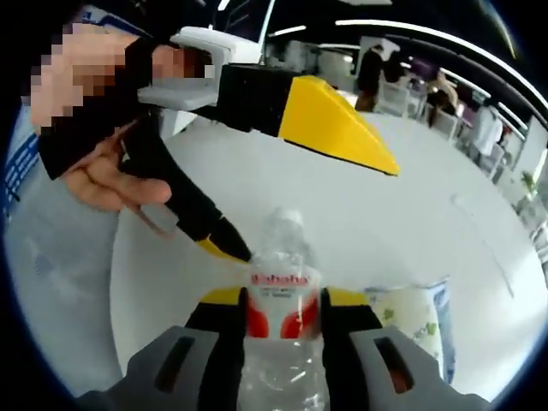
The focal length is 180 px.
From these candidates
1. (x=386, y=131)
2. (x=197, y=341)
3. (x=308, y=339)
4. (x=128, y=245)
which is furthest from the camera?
(x=386, y=131)

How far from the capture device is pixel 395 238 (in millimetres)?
192

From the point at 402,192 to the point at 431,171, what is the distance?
0.595ft

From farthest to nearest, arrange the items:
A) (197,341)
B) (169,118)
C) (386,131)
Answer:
(386,131), (169,118), (197,341)

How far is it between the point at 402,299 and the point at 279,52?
4.790m

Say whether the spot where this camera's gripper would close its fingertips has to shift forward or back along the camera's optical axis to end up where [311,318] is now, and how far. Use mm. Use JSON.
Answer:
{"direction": "back", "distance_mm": 50}

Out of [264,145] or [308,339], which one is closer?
[308,339]

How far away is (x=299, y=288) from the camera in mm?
83

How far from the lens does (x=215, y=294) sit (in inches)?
3.47

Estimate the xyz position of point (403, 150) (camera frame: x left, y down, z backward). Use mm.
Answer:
(-314, -151, -375)

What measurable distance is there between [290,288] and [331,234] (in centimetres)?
12.4

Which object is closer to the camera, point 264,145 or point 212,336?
point 212,336

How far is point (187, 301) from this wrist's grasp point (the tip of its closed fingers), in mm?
103

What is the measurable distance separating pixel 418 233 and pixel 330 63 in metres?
4.332

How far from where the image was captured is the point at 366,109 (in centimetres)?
252.7

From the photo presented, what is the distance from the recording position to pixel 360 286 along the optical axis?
0.499ft

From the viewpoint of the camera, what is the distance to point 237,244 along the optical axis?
0.447ft

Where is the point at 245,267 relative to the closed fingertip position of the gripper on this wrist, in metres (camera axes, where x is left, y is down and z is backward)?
(0.046, 0.000, -0.036)

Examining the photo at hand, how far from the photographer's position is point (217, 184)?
0.246 m

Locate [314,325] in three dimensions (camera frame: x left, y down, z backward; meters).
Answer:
(-0.017, 0.060, -0.078)

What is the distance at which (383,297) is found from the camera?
4.13 inches

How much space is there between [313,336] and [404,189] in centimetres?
28.5

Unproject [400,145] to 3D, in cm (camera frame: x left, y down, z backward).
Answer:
(-31.8, -17.0, -39.3)

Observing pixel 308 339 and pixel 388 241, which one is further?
pixel 388 241

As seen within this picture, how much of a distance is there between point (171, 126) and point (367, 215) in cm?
23.4

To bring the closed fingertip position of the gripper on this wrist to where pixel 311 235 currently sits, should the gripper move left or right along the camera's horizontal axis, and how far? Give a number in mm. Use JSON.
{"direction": "right", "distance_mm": 20}

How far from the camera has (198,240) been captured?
0.122 m
